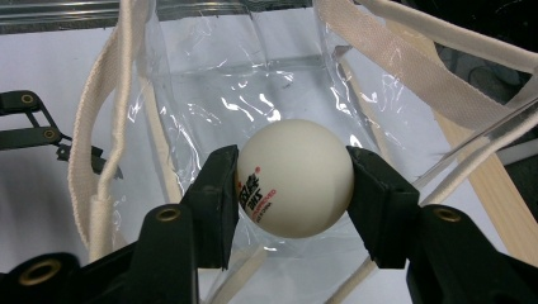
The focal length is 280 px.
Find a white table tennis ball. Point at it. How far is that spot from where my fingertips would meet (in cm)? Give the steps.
Where the fingertips would meet: pixel (290, 167), depth ≈ 11.2 cm
White table tennis ball: pixel (293, 161), depth ≈ 8.2 cm
Ahead = object depth − fingertip depth = 8.2 − 11.2 = -3.0 cm
Right of the fingertips ≈ -0.1 cm
Down from the fingertips ≈ -0.4 cm
Distance = √(ahead² + right² + down²) = √((-3.0)² + (-0.1)² + (-0.4)²) = 3.0 cm
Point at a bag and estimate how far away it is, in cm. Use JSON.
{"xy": [222, 70], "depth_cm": 31.6}
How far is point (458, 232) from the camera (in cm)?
6.1
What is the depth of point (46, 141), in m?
0.162
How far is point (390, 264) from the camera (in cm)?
7.6
